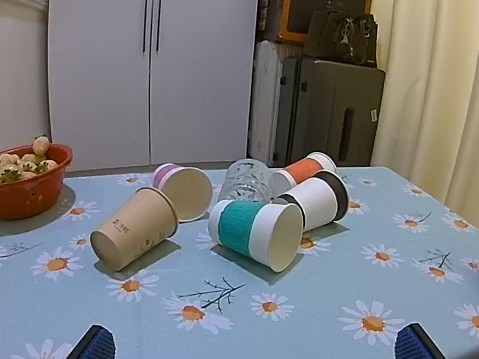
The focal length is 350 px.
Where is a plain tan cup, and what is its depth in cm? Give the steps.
Position in the image: (146, 218)
Endpoints: (116, 209), (151, 248)
Size in pixels = sqrt((151 - 116)^2 + (248 - 209)^2) = 52 px
Physical size ≈ 5.7 cm
Distance from the camera = focal length * physical size / size in pixels = 350 * 5.7 / 52 = 38.4 cm
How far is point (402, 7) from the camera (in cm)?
110.1
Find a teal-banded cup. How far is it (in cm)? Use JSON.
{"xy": [260, 231], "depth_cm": 36.0}
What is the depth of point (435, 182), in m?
1.173
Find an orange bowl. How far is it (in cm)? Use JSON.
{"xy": [25, 198], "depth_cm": 41.3}
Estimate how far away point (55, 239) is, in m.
0.404
